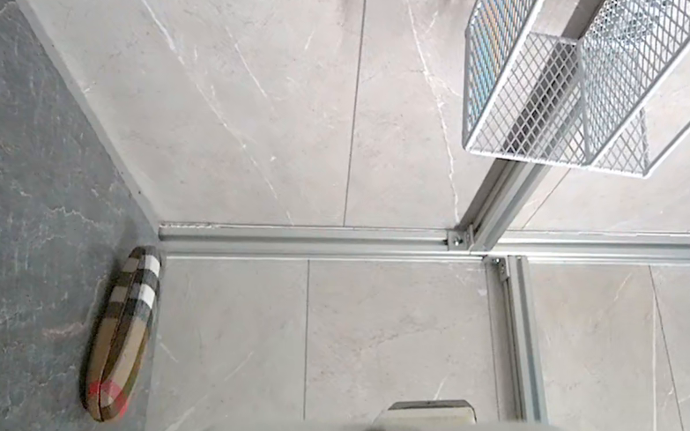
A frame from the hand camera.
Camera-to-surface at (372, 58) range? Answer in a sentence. It's 49.5cm away.
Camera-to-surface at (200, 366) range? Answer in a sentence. It's 77.8cm away.
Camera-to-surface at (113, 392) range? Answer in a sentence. It's 50.9cm away.
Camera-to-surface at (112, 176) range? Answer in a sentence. It's 56.4cm away.
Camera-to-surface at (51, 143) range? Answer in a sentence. It's 44.5cm away.
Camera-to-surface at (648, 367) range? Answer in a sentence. It's 79.5cm away.
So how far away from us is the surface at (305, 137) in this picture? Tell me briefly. About 60.9cm from the camera.
